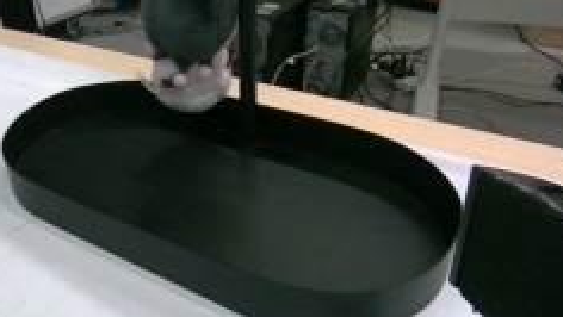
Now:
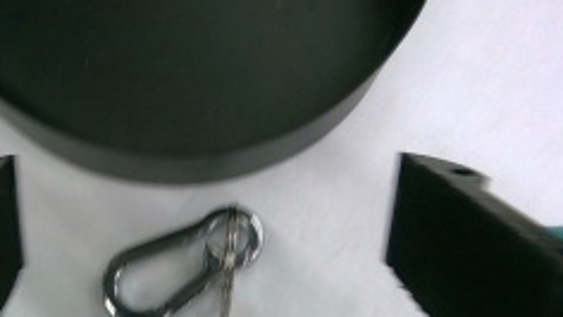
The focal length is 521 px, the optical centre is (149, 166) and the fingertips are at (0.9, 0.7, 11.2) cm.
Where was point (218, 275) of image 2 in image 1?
out of view
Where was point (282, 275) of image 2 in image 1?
out of view
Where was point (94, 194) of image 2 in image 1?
out of view
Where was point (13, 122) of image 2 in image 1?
[234, 309]
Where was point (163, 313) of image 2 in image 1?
out of view
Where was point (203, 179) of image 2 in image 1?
out of view
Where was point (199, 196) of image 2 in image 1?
out of view
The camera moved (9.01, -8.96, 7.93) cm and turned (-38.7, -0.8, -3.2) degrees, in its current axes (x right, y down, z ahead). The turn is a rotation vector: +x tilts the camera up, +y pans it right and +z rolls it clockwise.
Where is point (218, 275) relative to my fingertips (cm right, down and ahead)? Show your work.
In image 1: out of view, so can't triangulate
Depth by eye ≈ 14.7 cm
Right of the camera = (x - centre x) · depth / focal length = (218 - 149) · 14.7 / 521 = 1.9 cm
Down from the camera = (y - centre y) · depth / focal length = (275 - 166) · 14.7 / 521 = 3.1 cm
From the fingertips = (right, down, depth) - fingertips = (1.9, 3.1, 14.7) - (0.9, 0.7, 11.2) = (1.0, 2.4, 3.5) cm
Between the fingers? no
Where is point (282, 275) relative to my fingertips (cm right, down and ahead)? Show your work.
In image 1: out of view, so can't triangulate
Depth by eye ≈ 14.8 cm
Right of the camera = (x - centre x) · depth / focal length = (282 - 149) · 14.8 / 521 = 3.8 cm
Down from the camera = (y - centre y) · depth / focal length = (275 - 166) · 14.8 / 521 = 3.1 cm
From the fingertips = (right, down, depth) - fingertips = (3.8, 3.1, 14.8) - (0.9, 0.7, 11.2) = (2.9, 2.4, 3.6) cm
Between the fingers? no
